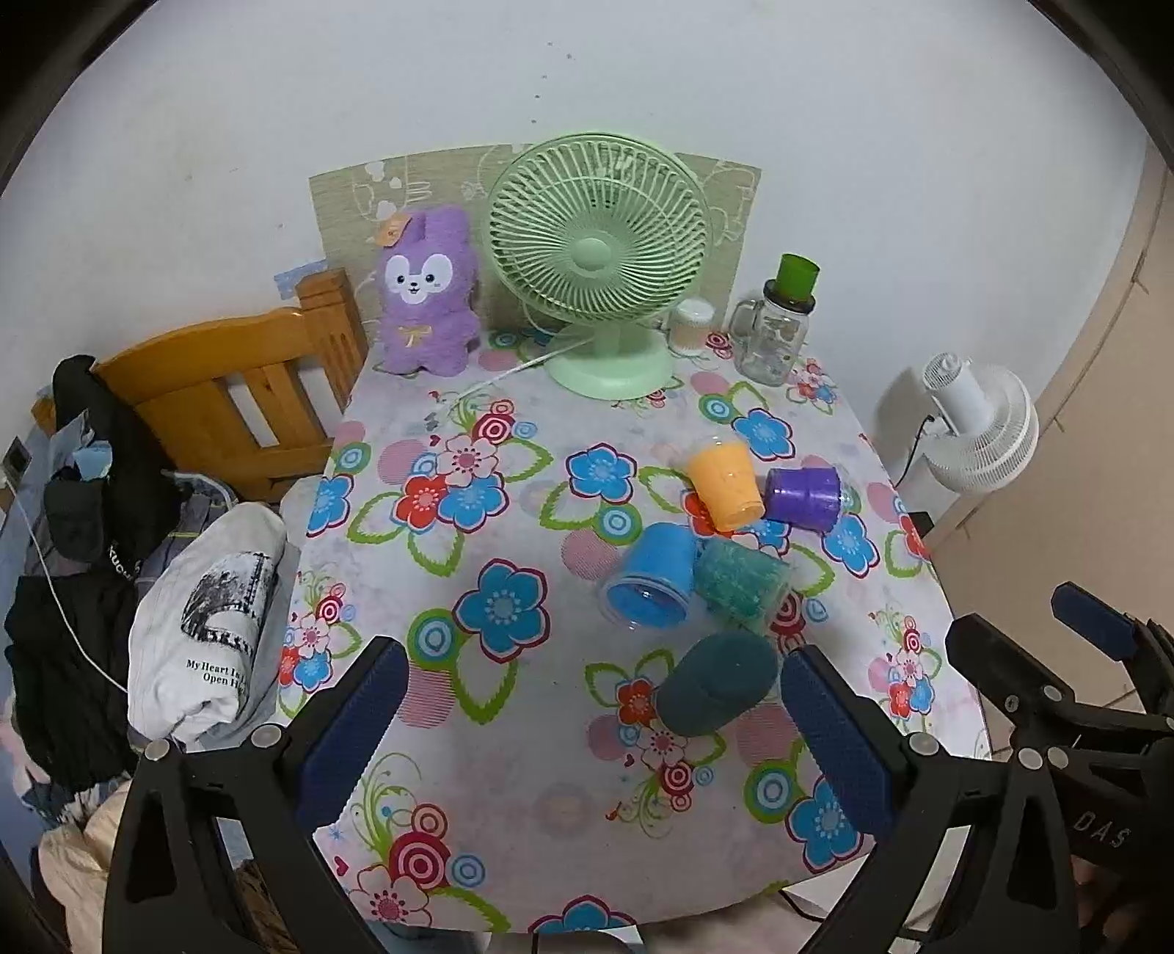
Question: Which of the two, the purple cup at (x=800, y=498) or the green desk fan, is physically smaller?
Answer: the purple cup

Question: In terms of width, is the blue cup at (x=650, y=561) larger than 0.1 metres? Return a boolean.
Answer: false

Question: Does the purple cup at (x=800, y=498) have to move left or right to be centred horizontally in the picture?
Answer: left

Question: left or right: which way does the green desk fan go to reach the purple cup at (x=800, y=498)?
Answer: right

